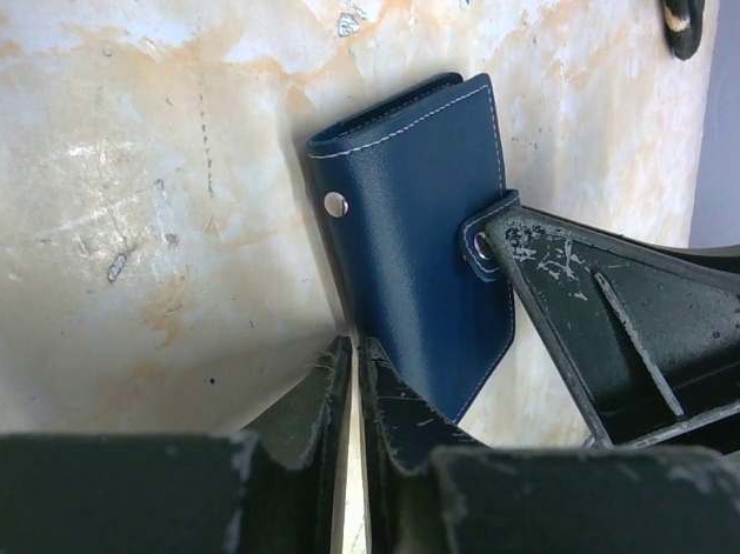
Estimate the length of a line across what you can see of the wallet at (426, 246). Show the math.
Actual size ≈ 10.8 cm
Edge pixels: (392, 97), (464, 413)
Size in pixels = √((464 - 392)² + (413 - 97)²) = 324 px
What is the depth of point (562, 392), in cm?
30.8
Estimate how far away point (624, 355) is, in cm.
15.6
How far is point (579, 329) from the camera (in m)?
0.16
